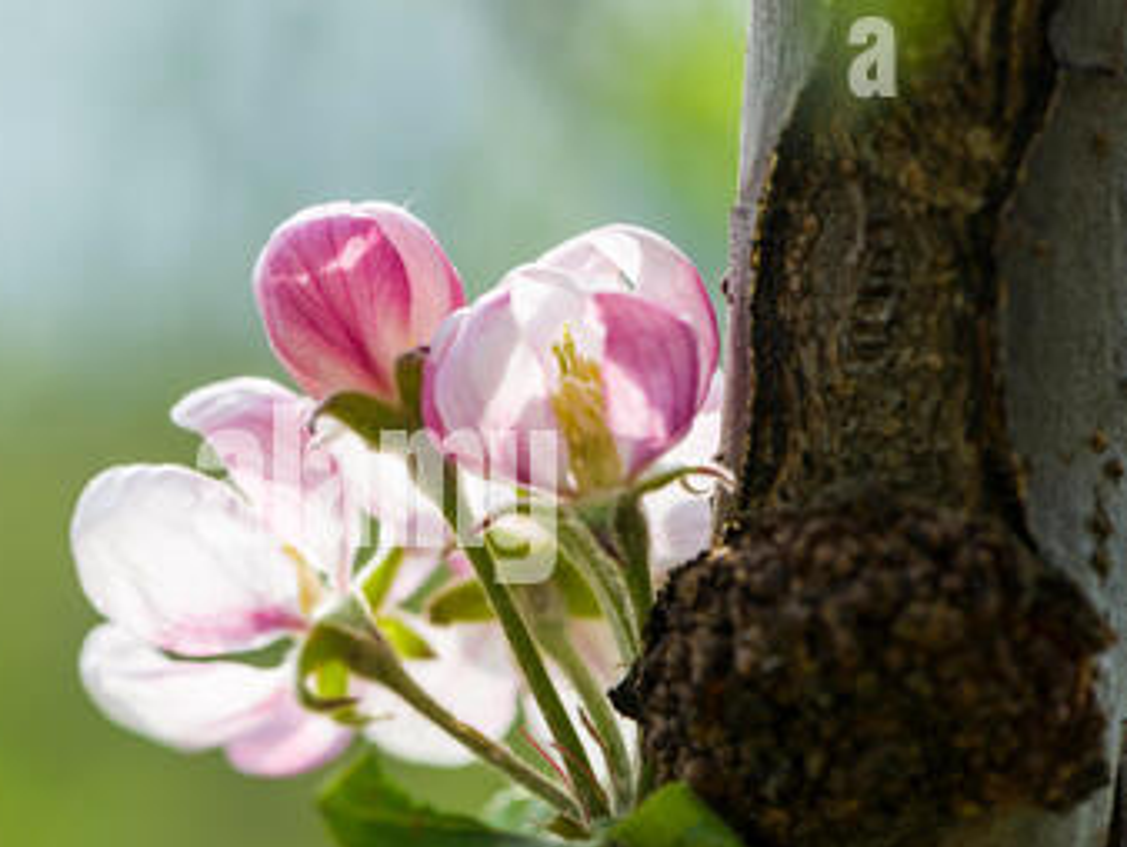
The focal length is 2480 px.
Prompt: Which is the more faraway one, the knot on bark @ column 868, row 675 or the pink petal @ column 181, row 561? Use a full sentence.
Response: When the knot on bark @ column 868, row 675 and the pink petal @ column 181, row 561 are compared by camera distance, the farther is the pink petal.

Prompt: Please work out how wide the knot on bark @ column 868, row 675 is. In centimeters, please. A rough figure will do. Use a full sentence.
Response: In reality, the knot on bark @ column 868, row 675 is 3 centimeters wide.

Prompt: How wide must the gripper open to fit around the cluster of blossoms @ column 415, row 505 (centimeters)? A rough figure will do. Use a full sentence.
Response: The span of the cluster of blossoms @ column 415, row 505 from edge to edge is 6 centimeters.

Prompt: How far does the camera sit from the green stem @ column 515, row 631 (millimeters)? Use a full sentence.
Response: The camera sees the green stem @ column 515, row 631 at a depth of 209 millimeters.

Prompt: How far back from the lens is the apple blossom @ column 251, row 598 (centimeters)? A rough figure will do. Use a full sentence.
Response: The apple blossom @ column 251, row 598 sits 22 centimeters from the camera.

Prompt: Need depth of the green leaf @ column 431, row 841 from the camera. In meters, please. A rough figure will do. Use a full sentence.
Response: The estimated depth of the green leaf @ column 431, row 841 from the camera is 0.20 meters.

